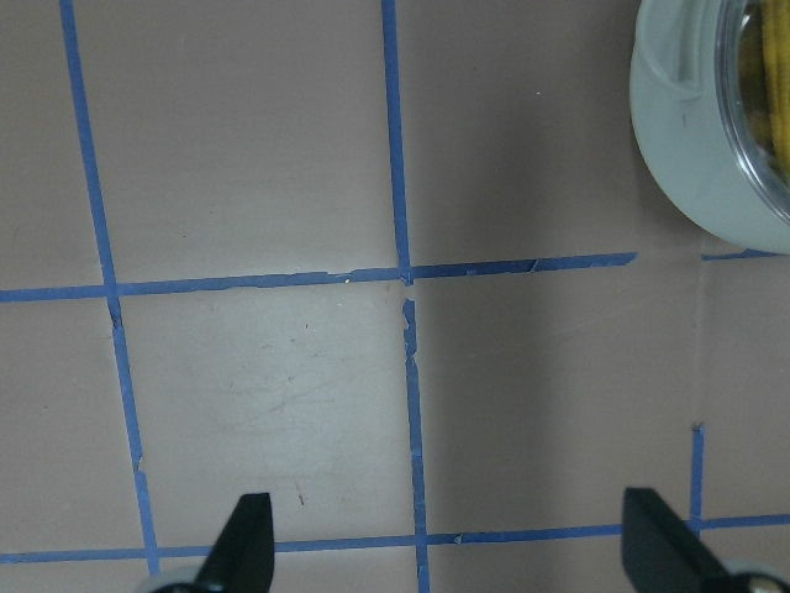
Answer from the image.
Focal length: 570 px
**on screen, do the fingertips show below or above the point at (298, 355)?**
below

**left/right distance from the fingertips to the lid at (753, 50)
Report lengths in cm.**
right: 21.5

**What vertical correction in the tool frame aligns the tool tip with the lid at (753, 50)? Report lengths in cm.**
up: 19.3

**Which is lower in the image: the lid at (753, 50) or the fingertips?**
the fingertips

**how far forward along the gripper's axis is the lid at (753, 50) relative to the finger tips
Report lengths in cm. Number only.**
23.2

